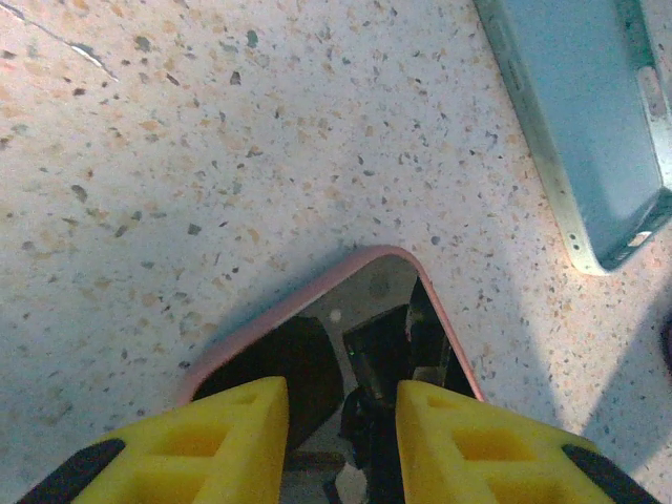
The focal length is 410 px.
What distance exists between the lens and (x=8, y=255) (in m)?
0.085

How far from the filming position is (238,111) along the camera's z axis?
0.105 m

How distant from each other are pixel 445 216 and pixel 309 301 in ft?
0.189

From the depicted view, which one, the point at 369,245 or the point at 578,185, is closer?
the point at 369,245

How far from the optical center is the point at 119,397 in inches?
3.70

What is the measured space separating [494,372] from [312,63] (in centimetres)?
11.8

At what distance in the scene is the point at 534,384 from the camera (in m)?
0.153

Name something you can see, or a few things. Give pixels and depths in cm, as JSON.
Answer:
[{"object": "grey-blue case", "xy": [588, 114], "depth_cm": 16.2}]

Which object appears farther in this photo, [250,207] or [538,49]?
[538,49]

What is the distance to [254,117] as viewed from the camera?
107 millimetres

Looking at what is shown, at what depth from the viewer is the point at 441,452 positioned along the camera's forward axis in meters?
0.061

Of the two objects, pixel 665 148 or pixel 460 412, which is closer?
pixel 460 412

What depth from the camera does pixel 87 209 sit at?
0.091 m

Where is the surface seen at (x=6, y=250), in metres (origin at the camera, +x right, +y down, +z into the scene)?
(-0.069, 0.000, 0.085)

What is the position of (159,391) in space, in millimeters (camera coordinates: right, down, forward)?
(-43, 34, 98)

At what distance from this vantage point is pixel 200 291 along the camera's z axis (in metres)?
0.102

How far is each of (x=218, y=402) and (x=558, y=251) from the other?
0.139 m

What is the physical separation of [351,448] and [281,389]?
0.124 ft
